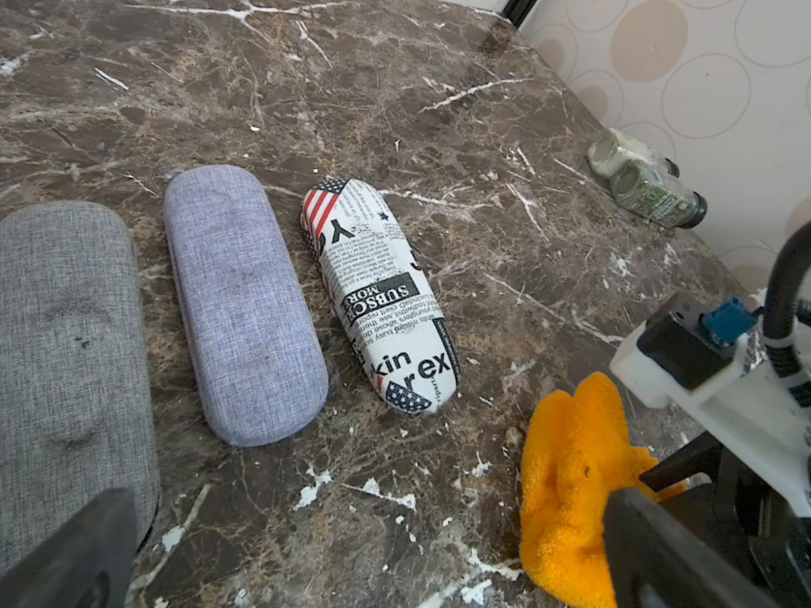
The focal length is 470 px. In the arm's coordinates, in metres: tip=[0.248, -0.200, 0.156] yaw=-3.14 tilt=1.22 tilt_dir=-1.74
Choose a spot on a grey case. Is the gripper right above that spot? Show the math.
Grey case: at (258, 360)
Going straight down, the gripper lands at: (222, 602)
Gap right in the image ~ -0.008 m, after correcting for the viewing angle (in raw pixels, the point is right of the landing spot)
Gap up in the image ~ 0.087 m
Image right, in the arm's axes = (cos(yaw), sin(yaw)) = (cos(-3.14), sin(-3.14)) = (-1.000, -0.002)
Image up, in the arm's axes = (-sin(yaw), cos(yaw)) = (0.002, -1.000)
Move = gap right * image right + gap up * image up = -0.008 * (-1.000, -0.002) + 0.087 * (0.002, -1.000) = (0.008, -0.087) m
New position = tip + move = (0.248, -0.200) + (0.008, -0.087) = (0.256, -0.287) m
Length of the move = sqrt(0.008**2 + (-0.087)**2) = 0.087 m
Lined up (within 0.02 m)? 0.087 >= 0.02, so no
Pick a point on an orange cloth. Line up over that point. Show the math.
Orange cloth: at (582, 461)
Going straight down, the gripper lands at: (222, 602)
Gap right in the image ~ 0.177 m
Gap up in the image ~ 0.063 m
Image right, in the arm's axes = (cos(yaw), sin(yaw)) = (cos(-3.14), sin(-3.14)) = (-1.000, -0.002)
Image up, in the arm's axes = (-sin(yaw), cos(yaw)) = (0.002, -1.000)
Move = gap right * image right + gap up * image up = 0.177 * (-1.000, -0.002) + 0.063 * (0.002, -1.000) = (-0.177, -0.063) m
New position = tip + move = (0.248, -0.200) + (-0.177, -0.063) = (0.071, -0.263) m
Length of the move = sqrt((-0.177)**2 + (-0.063)**2) = 0.188 m
Lined up to begin with (within 0.02 m)? 0.188 >= 0.02, so no
